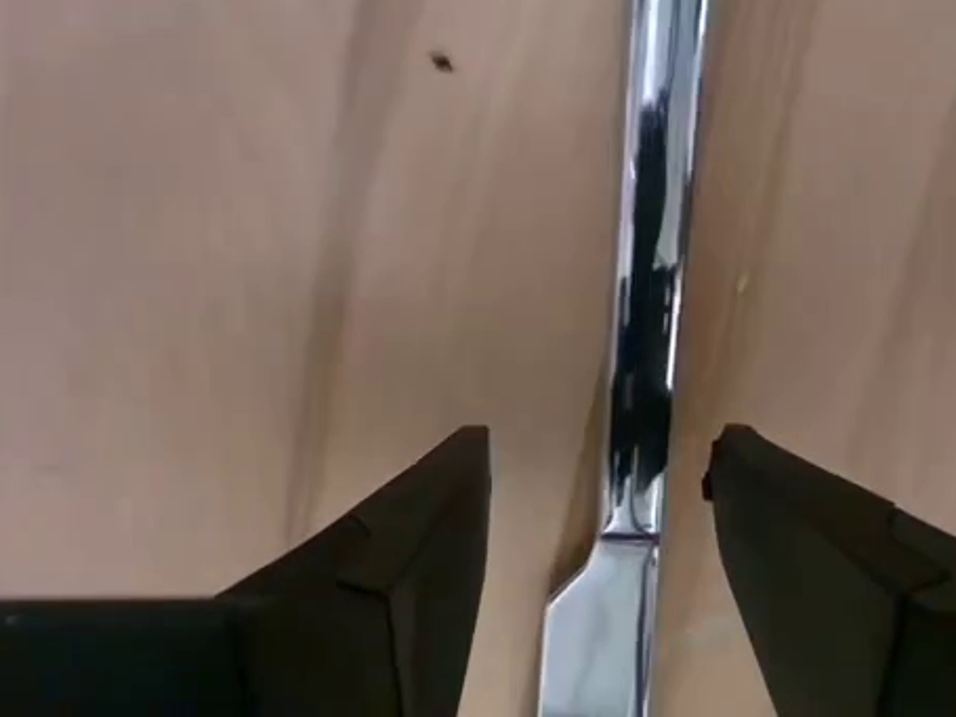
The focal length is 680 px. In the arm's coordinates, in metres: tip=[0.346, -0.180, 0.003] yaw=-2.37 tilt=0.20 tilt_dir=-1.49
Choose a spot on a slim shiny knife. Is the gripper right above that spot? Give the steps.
Slim shiny knife: pixel (643, 339)
Spot straight below the gripper: (594, 452)
Offset right in the picture ≈ 0.008 m
Offset up in the picture ≈ 0.019 m
Picture right, in the arm's axes = (cos(yaw), sin(yaw)) = (cos(-2.37), sin(-2.37)) = (-0.717, -0.697)
Picture up, in the arm's axes = (-sin(yaw), cos(yaw)) = (0.697, -0.717)
Move = offset right * picture right + offset up * picture up = 0.008 * (-0.717, -0.697) + 0.019 * (0.697, -0.717) = (0.008, -0.019) m
Goal = tip + move = (0.346, -0.180) + (0.008, -0.019) = (0.354, -0.199) m
Length of the move = sqrt(0.008^2 + (-0.019)^2) = 0.021 m
Lined up (within 0.02 m)? 0.021 >= 0.02, so no
